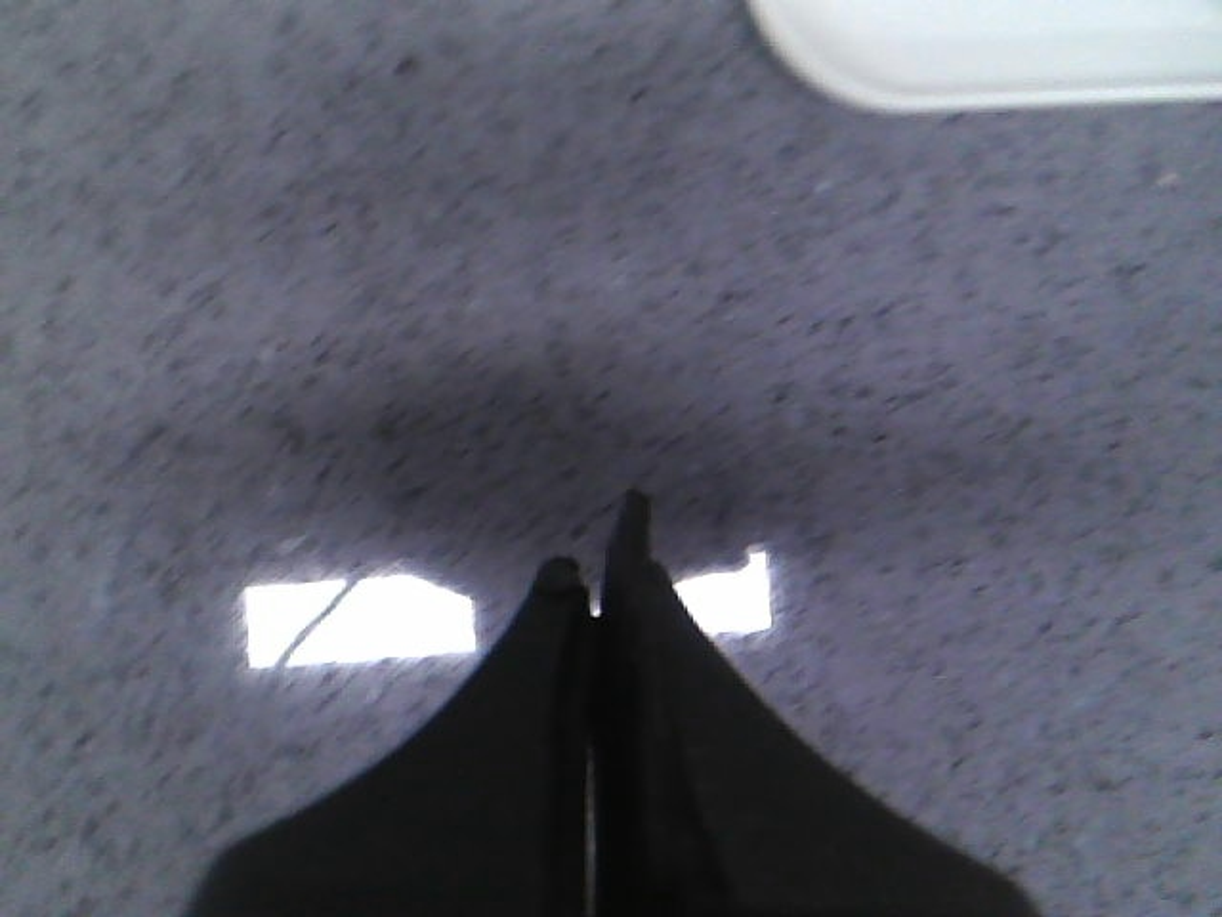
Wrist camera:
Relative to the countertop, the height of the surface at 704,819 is 6 inches.
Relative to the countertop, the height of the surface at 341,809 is 6 inches.
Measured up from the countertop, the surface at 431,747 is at 5 inches.
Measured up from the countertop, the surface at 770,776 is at 6 inches.
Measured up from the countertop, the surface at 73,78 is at 0 inches.
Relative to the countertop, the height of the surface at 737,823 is 6 inches.
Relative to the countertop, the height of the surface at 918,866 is 6 inches.
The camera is 8 inches above the countertop.
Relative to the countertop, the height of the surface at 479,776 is 6 inches.
